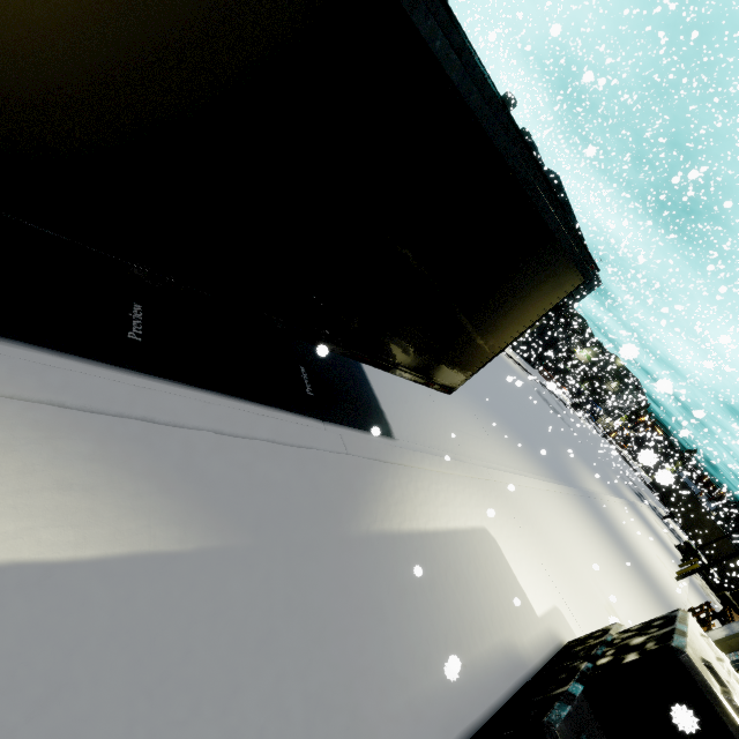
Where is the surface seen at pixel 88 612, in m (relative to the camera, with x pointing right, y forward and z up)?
(-1.61, 2.12, -1.39)

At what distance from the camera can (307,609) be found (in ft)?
10.2

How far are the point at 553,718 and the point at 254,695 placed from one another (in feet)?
8.02

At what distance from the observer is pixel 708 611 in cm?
1214

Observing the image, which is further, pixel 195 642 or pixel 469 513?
pixel 469 513

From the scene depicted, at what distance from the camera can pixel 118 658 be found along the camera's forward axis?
2090 mm

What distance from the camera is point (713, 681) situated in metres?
3.23

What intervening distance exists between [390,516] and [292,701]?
2.41 metres

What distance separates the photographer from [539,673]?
470cm

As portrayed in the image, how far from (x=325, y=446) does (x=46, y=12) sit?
4.14 m

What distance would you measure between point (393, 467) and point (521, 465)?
8559mm

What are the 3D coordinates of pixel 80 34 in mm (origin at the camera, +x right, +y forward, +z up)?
(-1531, 1956, 1776)

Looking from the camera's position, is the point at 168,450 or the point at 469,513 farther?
the point at 469,513

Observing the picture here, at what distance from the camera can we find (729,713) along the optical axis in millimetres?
2998

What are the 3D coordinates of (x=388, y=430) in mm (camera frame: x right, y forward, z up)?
(364, 7055, -1157)

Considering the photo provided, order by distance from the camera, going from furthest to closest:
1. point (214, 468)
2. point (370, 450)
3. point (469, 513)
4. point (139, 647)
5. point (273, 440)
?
1. point (469, 513)
2. point (370, 450)
3. point (273, 440)
4. point (214, 468)
5. point (139, 647)

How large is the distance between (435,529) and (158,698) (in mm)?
3992

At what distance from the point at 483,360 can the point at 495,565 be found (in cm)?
336

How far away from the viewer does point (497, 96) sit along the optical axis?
2982 millimetres

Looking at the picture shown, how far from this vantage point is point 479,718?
3.68 metres

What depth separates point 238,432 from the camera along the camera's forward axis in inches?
150

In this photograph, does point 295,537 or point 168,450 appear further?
point 295,537

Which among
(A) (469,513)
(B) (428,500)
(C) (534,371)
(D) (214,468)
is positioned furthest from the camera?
(C) (534,371)
